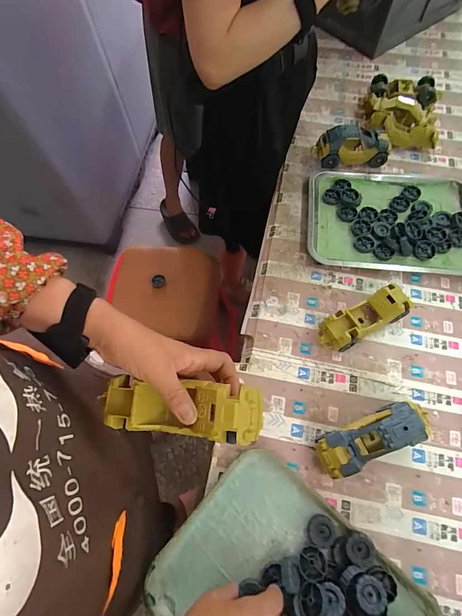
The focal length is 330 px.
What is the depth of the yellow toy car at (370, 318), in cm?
58.3
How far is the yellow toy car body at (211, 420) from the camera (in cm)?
33.4
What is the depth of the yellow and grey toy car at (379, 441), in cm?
49.3
